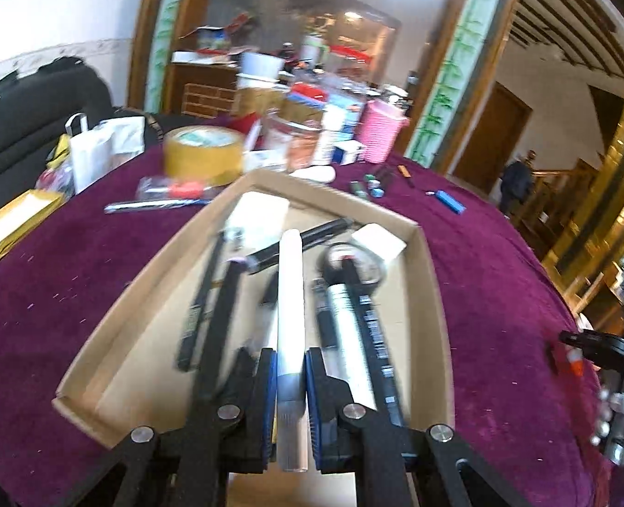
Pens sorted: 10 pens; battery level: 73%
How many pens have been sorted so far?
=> 10 pens
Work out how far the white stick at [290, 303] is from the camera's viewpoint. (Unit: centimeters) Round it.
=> 13cm.
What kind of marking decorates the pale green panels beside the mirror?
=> They have a darker green leafy, vine-like pattern.
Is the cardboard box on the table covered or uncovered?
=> The box is uncovered, with its contents in plain view.
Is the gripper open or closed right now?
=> Closed on a white stick
